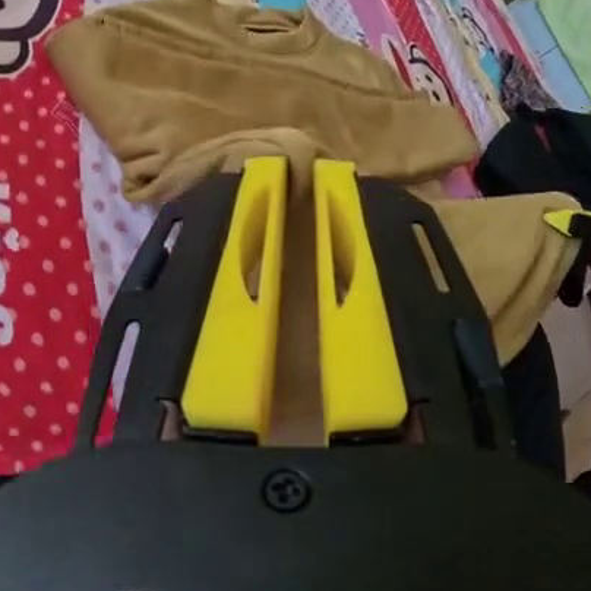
Looking at this photo, what's the depth of the spot at (49, 206)? 9.3 inches
What distance is the spot at (522, 360) from the camera at? 21.3 inches
Which has the lower depth value, the spot at (483, 158) or the spot at (427, 144)? the spot at (427, 144)
Is the separation between the spot at (98, 19) and the camera under 20 inches? yes
